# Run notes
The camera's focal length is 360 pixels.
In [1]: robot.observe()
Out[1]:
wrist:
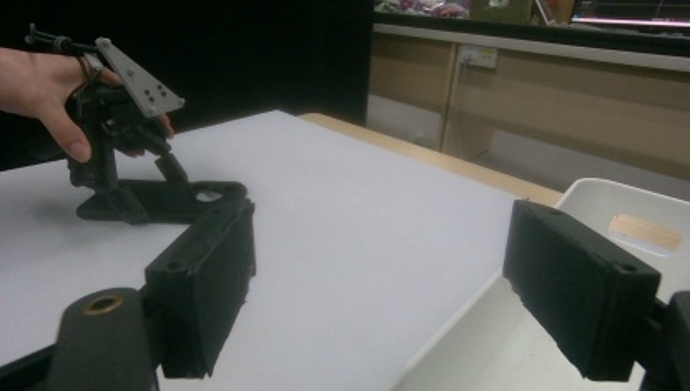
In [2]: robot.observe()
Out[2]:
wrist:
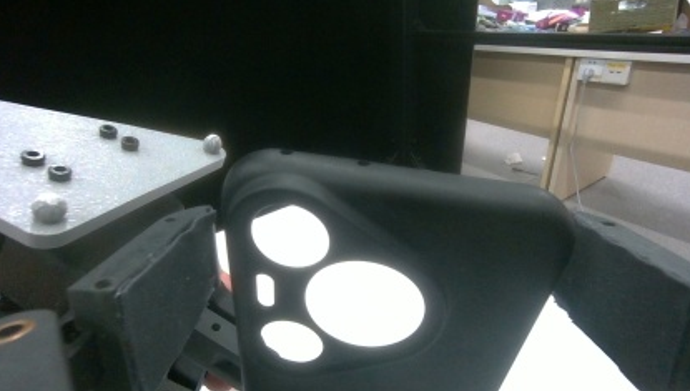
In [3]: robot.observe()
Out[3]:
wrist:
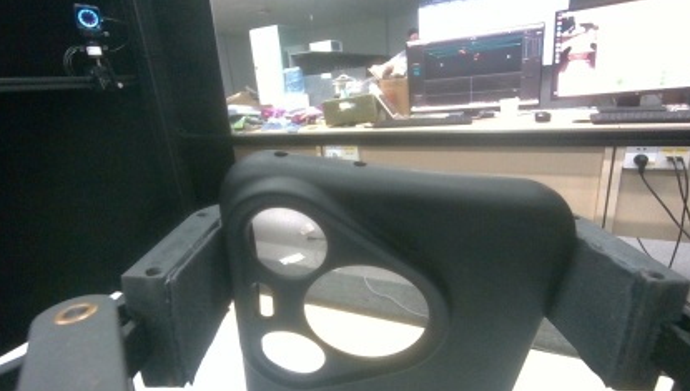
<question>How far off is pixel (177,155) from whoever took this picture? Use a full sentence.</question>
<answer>From the viewpoint of this photo, pixel (177,155) is 1486 millimetres away.</answer>
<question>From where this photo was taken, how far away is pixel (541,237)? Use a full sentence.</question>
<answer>Pixel (541,237) sits 76 millimetres from the camera.</answer>
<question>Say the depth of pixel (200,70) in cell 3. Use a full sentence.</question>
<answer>The distance from the camera to pixel (200,70) in cell 3 is 1371 millimetres.</answer>
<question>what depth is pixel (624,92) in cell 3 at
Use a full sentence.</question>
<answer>From the lens, pixel (624,92) in cell 3 is about 1526 millimetres away.</answer>
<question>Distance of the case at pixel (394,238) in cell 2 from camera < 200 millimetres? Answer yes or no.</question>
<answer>yes</answer>
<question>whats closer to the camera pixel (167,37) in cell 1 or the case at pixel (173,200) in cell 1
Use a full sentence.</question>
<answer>Weighing pixel (167,37) in cell 1 against the case at pixel (173,200) in cell 1 for camera distance, the nearer is the case at pixel (173,200) in cell 1.</answer>
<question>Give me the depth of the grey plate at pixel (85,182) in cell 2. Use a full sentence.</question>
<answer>The grey plate at pixel (85,182) in cell 2 lies at roughly 100 millimetres from the camera.</answer>
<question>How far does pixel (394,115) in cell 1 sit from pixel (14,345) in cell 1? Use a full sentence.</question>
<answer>The estimated distance from pixel (394,115) in cell 1 to pixel (14,345) in cell 1 is 2333 millimetres.</answer>
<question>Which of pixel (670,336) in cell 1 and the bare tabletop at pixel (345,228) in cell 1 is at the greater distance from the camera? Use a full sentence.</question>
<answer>Depth comparison of pixel (670,336) in cell 1 and the bare tabletop at pixel (345,228) in cell 1: the farther is the bare tabletop at pixel (345,228) in cell 1.</answer>
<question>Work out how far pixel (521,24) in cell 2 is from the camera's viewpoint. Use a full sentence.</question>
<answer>Seen from the camera, pixel (521,24) in cell 2 lies at a depth of 1750 millimetres.</answer>
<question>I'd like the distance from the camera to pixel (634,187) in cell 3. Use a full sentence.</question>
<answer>In camera coordinates, pixel (634,187) in cell 3 has a depth of 1269 millimetres.</answer>
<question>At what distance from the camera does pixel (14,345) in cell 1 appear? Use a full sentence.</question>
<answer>The distance between the lens and pixel (14,345) in cell 1 is 243 millimetres.</answer>
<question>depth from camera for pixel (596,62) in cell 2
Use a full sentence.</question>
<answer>From the lens, pixel (596,62) in cell 2 is about 1338 millimetres away.</answer>
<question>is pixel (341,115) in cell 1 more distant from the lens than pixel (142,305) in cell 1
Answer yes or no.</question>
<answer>yes</answer>
